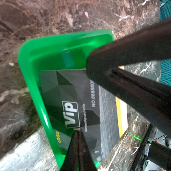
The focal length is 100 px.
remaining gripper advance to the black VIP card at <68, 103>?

0.2 in

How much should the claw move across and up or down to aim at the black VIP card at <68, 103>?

0.2 in to the left and 1.4 in up

